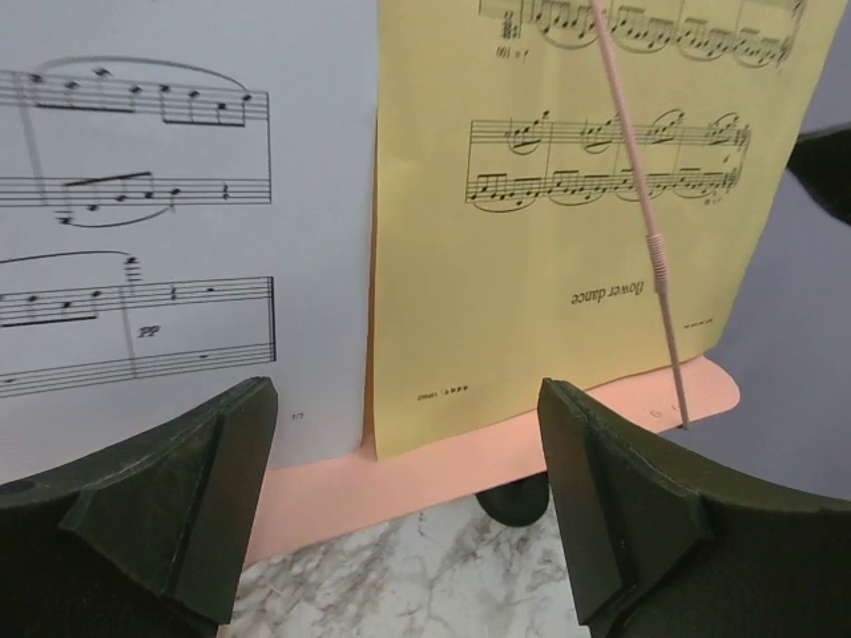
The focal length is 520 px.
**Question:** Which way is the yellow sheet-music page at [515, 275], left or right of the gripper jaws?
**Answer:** right

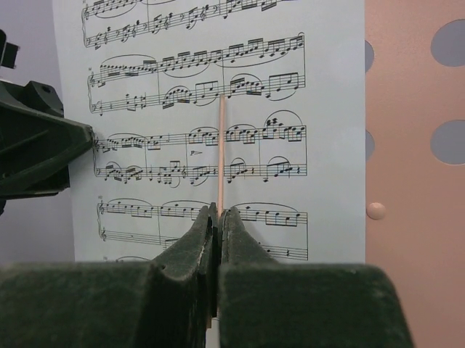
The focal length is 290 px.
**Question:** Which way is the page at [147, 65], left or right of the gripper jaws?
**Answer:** left

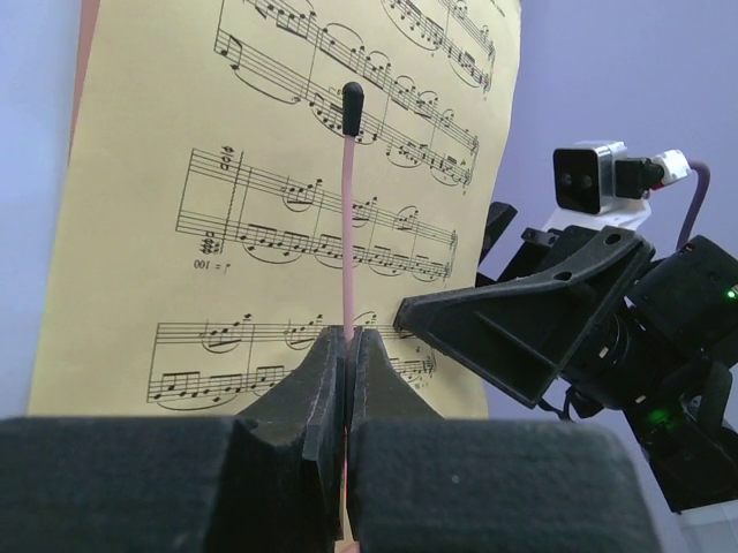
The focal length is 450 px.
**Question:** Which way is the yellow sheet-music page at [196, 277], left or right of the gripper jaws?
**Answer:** left

